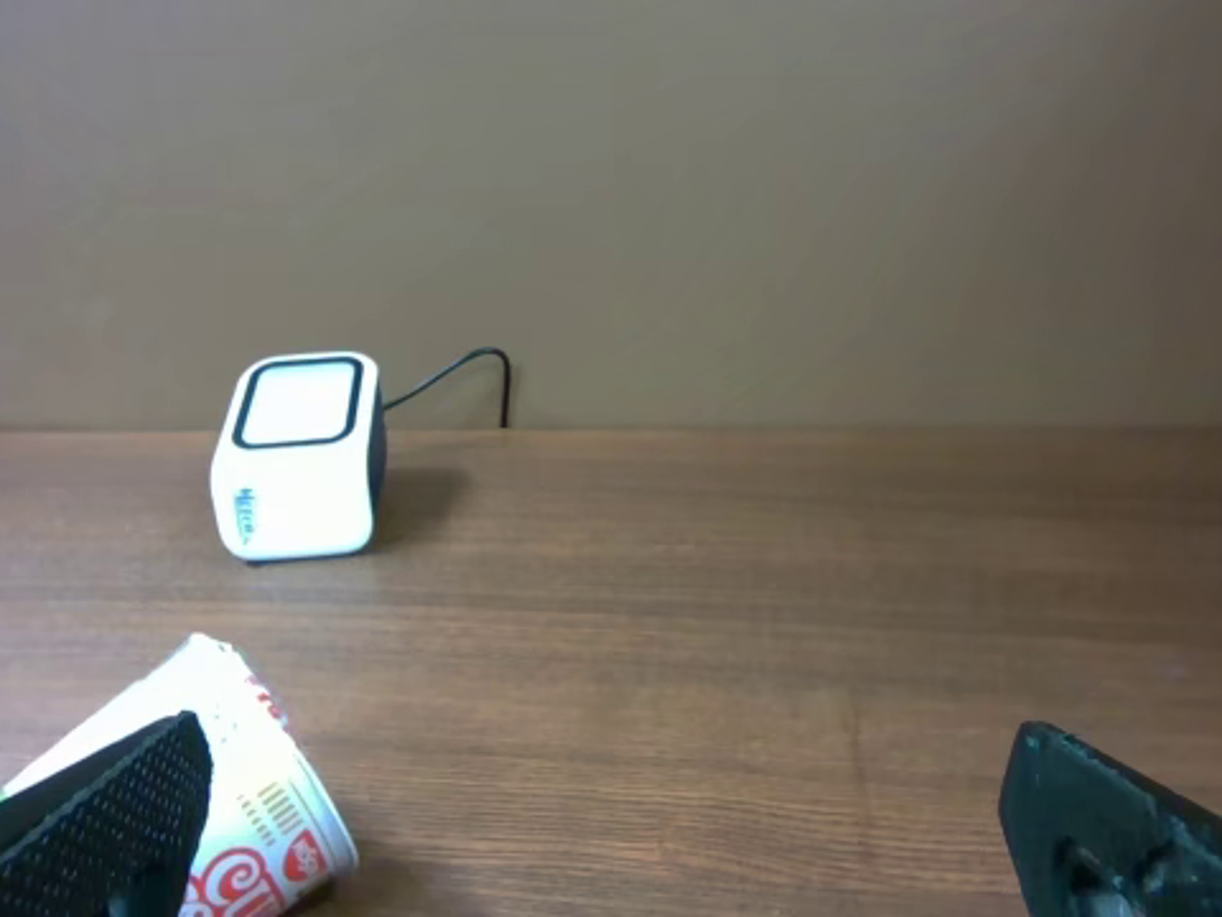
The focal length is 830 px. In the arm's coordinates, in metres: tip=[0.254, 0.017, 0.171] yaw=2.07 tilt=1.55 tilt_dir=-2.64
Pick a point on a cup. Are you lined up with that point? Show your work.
Cup: pixel (276, 844)
Going straight down, the gripper lands: below the picture
Gap right in the picture ≈ -0.101 m
Gap up in the picture ≈ 0.096 m
Picture right, in the arm's axes = (cos(yaw), sin(yaw)) = (cos(2.07), sin(2.07)) = (-0.479, 0.878)
Picture up, in the arm's axes = (-sin(yaw), cos(yaw)) = (-0.878, -0.479)
Move = gap right × picture right + gap up × picture up = -0.101 × (-0.479, 0.878) + 0.096 × (-0.878, -0.479) = (-0.036, -0.135) m
New position = tip + move = (0.254, 0.017) + (-0.036, -0.135) = (0.218, -0.118) m
Length of the move = √((-0.036)² + (-0.135)²) = 0.140 m
Lined up (within 0.02 m)? 0.140 ≥ 0.02, so no
